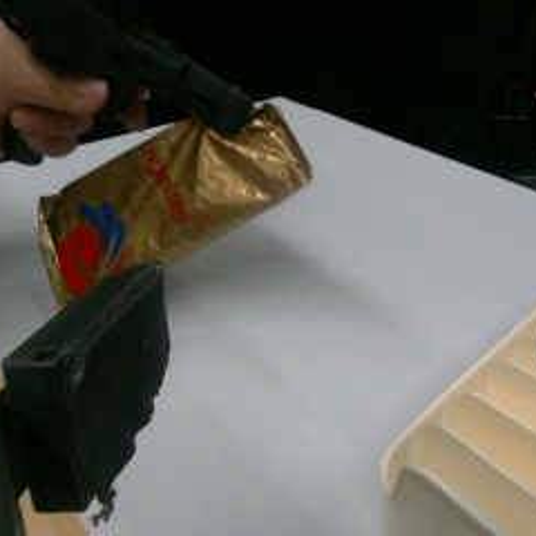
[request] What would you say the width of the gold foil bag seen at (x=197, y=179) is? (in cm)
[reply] 7.5 cm
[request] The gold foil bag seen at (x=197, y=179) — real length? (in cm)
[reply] 18.0 cm
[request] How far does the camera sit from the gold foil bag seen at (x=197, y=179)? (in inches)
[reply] 11.5 in
